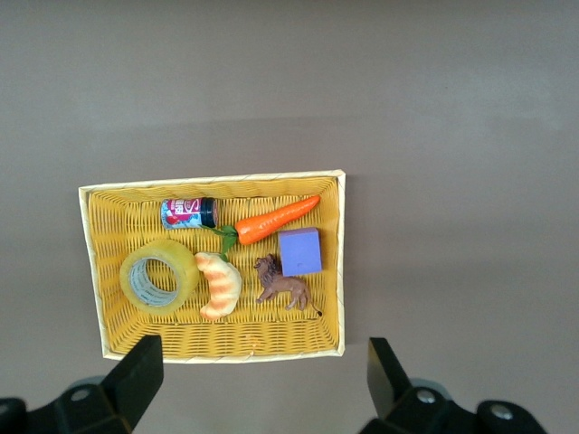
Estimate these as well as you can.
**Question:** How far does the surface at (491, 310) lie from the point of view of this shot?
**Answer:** 24.0 inches.

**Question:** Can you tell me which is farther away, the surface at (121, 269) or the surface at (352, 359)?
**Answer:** I'd go with the surface at (352, 359).

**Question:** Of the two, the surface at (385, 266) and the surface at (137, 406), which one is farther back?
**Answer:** The surface at (385, 266), it's more distant.

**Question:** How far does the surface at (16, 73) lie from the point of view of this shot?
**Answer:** It's about 21.4 inches away.

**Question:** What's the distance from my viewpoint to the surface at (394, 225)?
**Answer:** It's roughly 23.1 inches from the lens.

